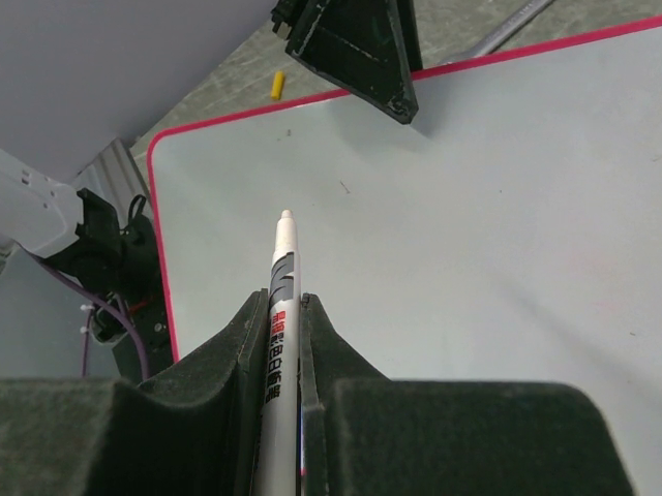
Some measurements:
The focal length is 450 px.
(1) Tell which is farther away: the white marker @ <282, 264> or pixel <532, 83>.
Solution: Between pixel <532, 83> and the white marker @ <282, 264>, the one that lies farther from the camera is pixel <532, 83>.
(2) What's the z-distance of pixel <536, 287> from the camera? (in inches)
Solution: The distance between the lens and pixel <536, 287> is 11.1 in.
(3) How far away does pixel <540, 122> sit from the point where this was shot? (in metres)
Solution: The camera sees pixel <540, 122> at a depth of 0.275 m.
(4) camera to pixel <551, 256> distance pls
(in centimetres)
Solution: The distance between the lens and pixel <551, 256> is 27.8 cm.
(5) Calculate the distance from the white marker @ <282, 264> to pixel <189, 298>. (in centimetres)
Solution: The white marker @ <282, 264> and pixel <189, 298> sit about 24.3 cm from each other.
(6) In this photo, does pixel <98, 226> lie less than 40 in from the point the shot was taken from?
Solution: yes
